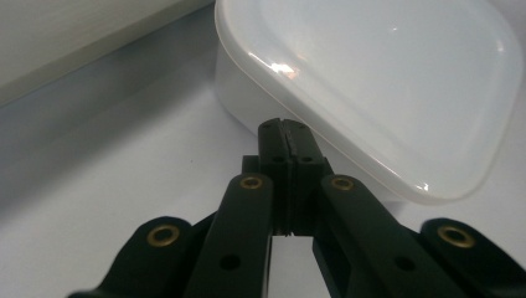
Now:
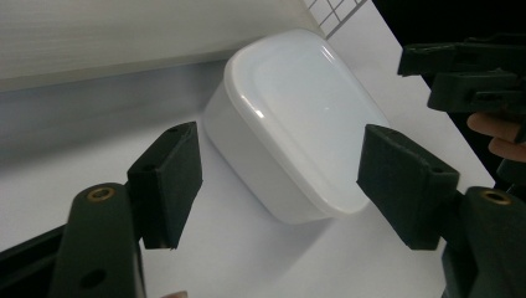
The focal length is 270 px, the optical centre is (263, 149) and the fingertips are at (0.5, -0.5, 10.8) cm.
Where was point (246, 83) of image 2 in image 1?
[251, 29]
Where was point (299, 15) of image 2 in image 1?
out of view
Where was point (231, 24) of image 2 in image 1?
out of view
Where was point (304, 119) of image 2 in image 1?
[358, 58]
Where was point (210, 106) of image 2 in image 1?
[218, 71]
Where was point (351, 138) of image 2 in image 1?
[447, 66]
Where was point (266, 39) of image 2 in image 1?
out of view
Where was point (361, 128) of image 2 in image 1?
[461, 47]
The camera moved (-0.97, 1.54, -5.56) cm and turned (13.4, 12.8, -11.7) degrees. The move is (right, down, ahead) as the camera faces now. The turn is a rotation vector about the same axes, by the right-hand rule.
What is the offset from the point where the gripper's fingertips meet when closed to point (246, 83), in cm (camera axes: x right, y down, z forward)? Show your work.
Match in image 1: (251, 29)
Lens distortion: small
Corrected for the turn = (251, 29) rotated by (-13.4, -12.8, 11.7) degrees = (210, 91)
Disparity in x = 210 − 246 = -36 px
Pixels from centre = 210 − 263 = -53 px
Depth = (focal length × move right − pixels from centre × move ahead) ÷ disparity = (270 × (-0.97) − (-53) × (-5.56)) ÷ (-36) = (-261.9 − 294.68) ÷ (-36) = -556.58 ÷ (-36) = 15.5 cm
Right of the camera = (x − centre x) × depth ÷ focal length = (246 − 263) × 15.5 ÷ 270 = -1.0 cm
Down from the camera = (y − centre y) × depth ÷ focal length = (83 − 149) × 15.5 ÷ 270 = -3.8 cm
From the fingertips = (right, down, depth) − fingertips = (-1.0, -3.8, 15.5) − (0.5, -0.5, 10.8) = (-1.5, -3.3, 4.7) cm
Between the fingers? no
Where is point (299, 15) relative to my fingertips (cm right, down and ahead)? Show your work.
Match in image 1: out of view, so can't triangulate
Estimated depth ≈ 30.5 cm
Right of the camera = (x − centre x) × depth ÷ focal length = (299 − 263) × 30.5 ÷ 270 = 4.1 cm
Down from the camera = (y − centre y) × depth ÷ focal length = (15 − 149) × 30.5 ÷ 270 = -15.1 cm
From the fingertips = (right, down, depth) − fingertips = (4.1, -15.1, 30.5) − (0.5, -0.5, 10.8) = (3.6, -14.6, 19.7) cm
Between the fingers? no
